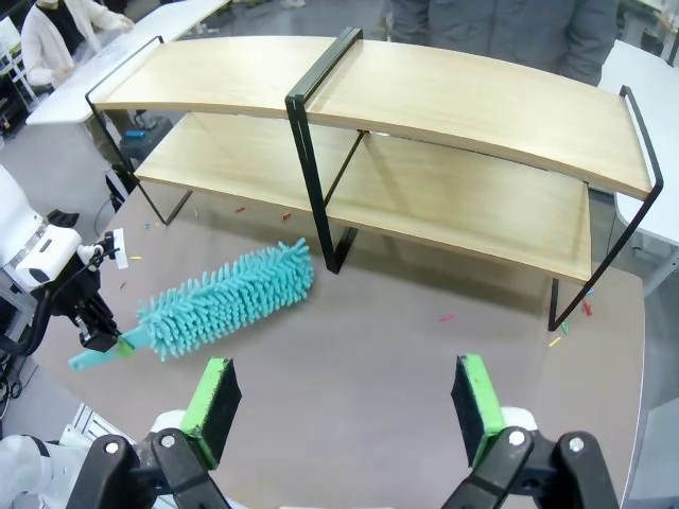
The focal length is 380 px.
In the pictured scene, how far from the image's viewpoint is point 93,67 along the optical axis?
1.438m

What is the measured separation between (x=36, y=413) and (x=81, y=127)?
1.434m

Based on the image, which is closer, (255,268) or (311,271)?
(255,268)

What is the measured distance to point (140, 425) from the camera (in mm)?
561

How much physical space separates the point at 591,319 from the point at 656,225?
1.078 feet

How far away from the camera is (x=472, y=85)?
0.403 metres

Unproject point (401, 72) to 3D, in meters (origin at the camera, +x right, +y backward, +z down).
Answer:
(0.075, -0.427, -0.230)

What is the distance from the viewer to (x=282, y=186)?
596mm

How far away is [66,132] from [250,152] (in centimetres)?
325.8

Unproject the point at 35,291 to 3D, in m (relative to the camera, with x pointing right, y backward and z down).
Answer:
(-0.376, -0.365, 0.038)

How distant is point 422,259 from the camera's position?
26.64 inches

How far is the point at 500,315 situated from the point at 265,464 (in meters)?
0.447

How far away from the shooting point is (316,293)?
0.665m

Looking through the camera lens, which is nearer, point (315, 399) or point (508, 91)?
point (508, 91)

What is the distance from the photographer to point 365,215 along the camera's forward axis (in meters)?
0.541

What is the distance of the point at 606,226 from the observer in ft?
4.653

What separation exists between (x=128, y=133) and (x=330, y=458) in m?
1.972

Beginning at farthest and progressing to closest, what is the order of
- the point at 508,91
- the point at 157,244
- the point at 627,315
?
1. the point at 157,244
2. the point at 627,315
3. the point at 508,91

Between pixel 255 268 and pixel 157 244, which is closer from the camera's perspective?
pixel 255 268

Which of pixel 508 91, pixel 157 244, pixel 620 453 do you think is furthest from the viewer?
pixel 157 244

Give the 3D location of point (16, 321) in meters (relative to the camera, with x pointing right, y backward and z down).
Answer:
(-1.802, -1.562, 0.341)

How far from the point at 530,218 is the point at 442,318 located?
0.217m

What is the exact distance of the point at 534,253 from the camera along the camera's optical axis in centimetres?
47.7
